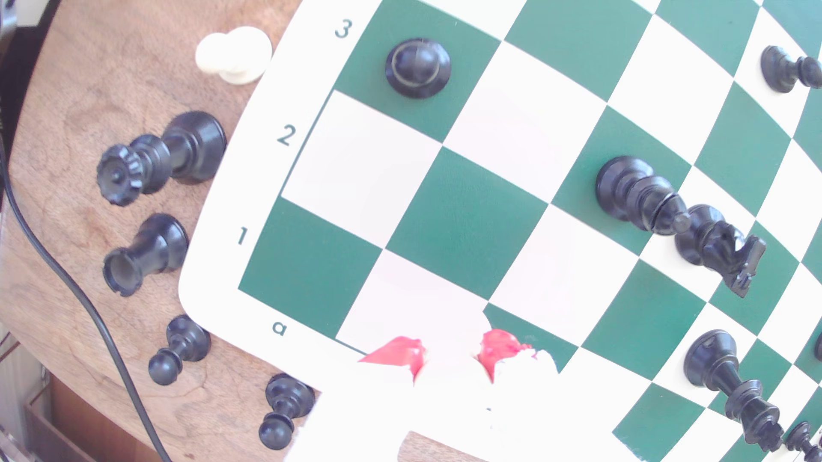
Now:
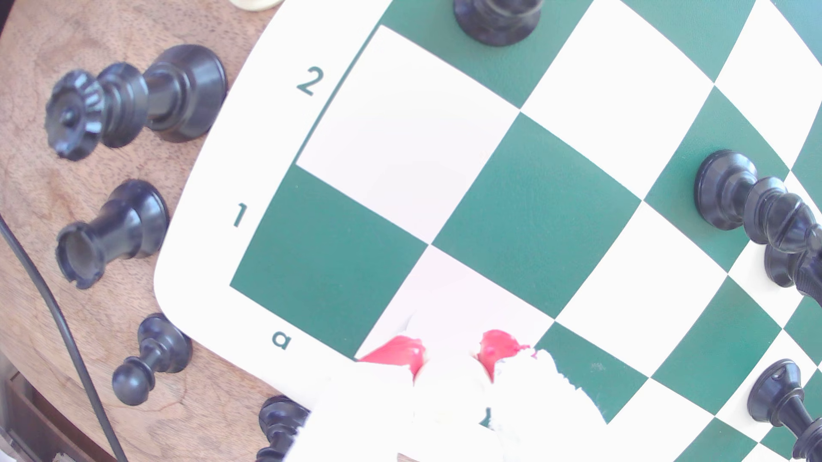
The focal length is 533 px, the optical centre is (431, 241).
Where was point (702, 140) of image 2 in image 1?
[599, 151]
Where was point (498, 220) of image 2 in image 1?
[434, 226]
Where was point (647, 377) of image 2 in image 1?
[578, 347]
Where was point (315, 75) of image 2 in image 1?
[289, 130]
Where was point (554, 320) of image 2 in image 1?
[487, 301]
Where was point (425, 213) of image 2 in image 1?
[377, 224]
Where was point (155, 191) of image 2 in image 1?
[176, 221]
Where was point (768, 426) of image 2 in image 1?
[709, 392]
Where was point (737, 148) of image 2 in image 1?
[634, 153]
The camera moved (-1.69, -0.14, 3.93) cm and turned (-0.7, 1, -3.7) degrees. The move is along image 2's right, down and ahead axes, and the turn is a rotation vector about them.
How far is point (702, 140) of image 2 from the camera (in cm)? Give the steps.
Same point in image 1: (599, 151)
Lens distortion: too large to triangulate
Estimated depth ≈ 11.3 cm
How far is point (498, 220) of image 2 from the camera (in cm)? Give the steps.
Same point in image 1: (434, 226)
Lens distortion: small
Without the rotation = (434, 226) rotated by (0.7, -1, 3.7) degrees = (426, 219)
Disparity in x = 426 − 498 = -72 px
Pixels from centre = 426 − 431 = -5 px
Depth = (focal length × move right − pixels from centre × move ahead) / disparity = (533 × (-1.69) − (-5) × 3.93) / (-72) = (-900.77 − (-19.65)) / (-72) = -881.12 / (-72) = 12.2 cm
